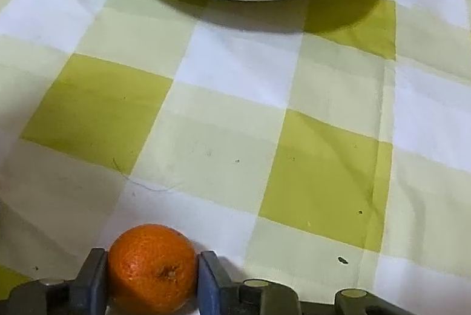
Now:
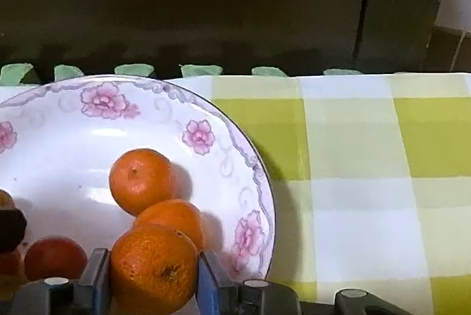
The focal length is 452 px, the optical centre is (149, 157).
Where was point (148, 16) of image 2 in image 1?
out of view
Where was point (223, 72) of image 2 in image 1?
out of view
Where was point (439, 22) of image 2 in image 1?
out of view
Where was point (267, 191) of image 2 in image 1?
out of view
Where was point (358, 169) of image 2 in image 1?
out of view
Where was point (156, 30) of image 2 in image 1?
out of view
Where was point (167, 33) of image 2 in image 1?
out of view
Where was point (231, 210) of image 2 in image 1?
out of view
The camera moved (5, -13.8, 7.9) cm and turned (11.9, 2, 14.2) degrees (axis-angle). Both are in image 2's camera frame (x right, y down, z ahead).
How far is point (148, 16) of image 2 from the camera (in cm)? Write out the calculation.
Same point in image 1: out of view, so can't triangulate
Depth by eye ≈ 28.0 cm
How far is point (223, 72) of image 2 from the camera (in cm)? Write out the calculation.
Same point in image 1: out of view, so can't triangulate
Depth by eye ≈ 30.0 cm
